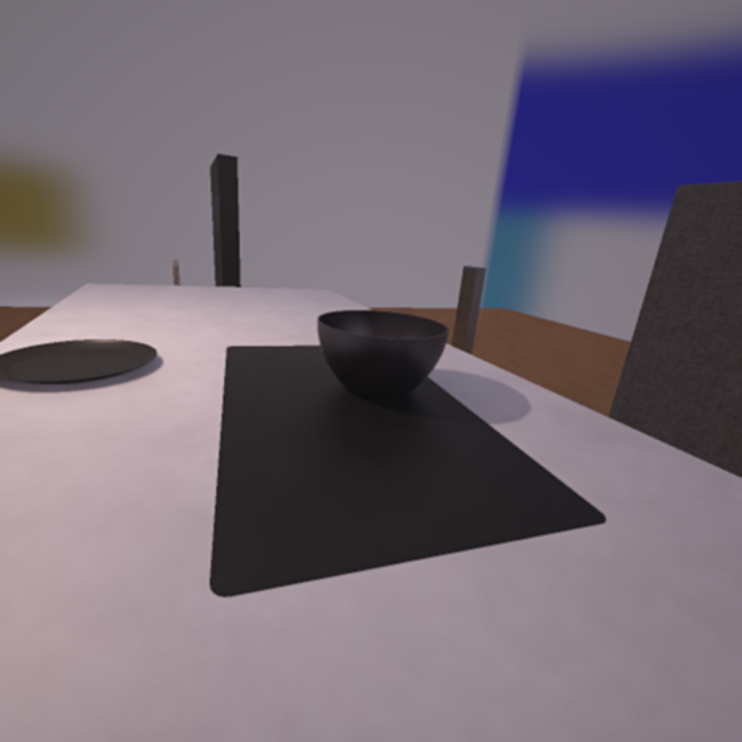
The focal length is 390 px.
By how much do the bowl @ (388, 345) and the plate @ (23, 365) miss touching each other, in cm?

18.3

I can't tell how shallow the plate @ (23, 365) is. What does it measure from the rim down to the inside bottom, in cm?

0.8

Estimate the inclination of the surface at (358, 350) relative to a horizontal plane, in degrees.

81

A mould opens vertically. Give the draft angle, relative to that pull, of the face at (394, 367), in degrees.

19

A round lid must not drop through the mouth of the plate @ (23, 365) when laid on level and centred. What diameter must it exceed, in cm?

14.2

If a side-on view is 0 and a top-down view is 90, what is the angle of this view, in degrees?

19

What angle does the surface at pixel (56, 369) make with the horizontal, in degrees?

0

